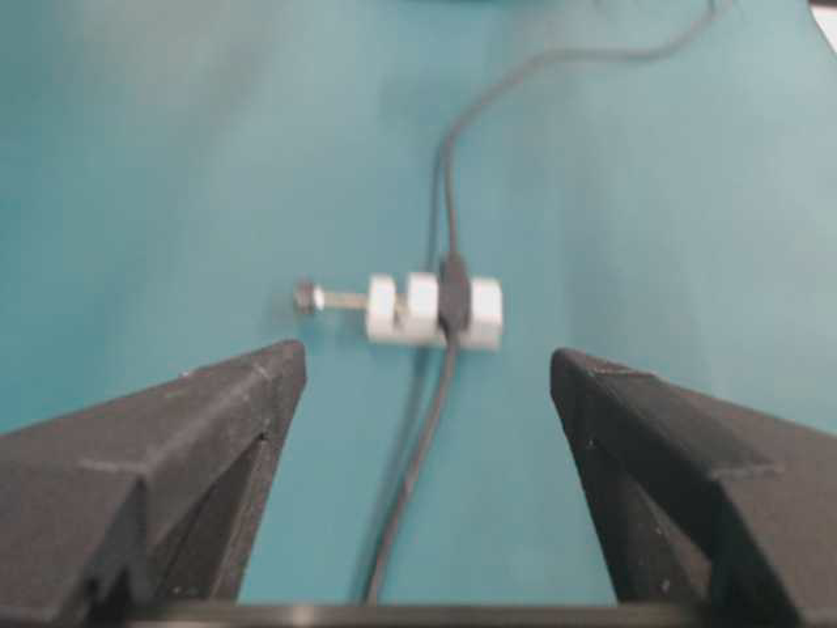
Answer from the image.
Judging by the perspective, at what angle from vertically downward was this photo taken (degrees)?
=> 43
